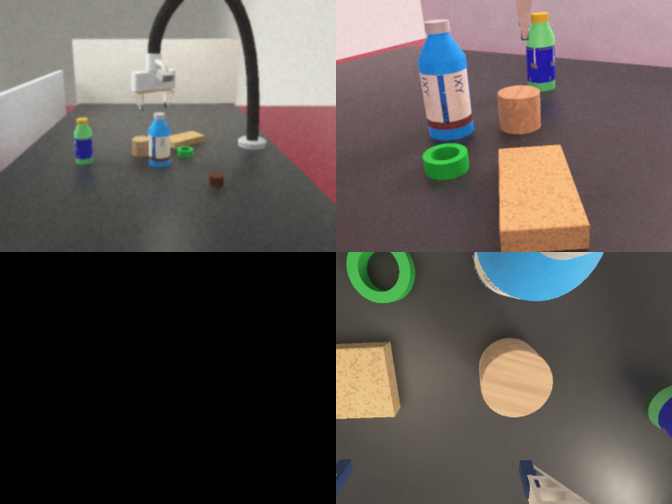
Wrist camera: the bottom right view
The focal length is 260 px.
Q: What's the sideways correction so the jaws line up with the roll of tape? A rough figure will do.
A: Close to 7 cm to the left.
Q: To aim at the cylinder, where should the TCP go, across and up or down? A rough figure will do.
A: Approximately 5 cm to the right and 2 cm up.
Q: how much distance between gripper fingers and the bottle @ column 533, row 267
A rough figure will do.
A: Around 10 cm, I'd say.
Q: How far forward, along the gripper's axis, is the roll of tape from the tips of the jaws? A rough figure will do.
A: 12 cm forward.
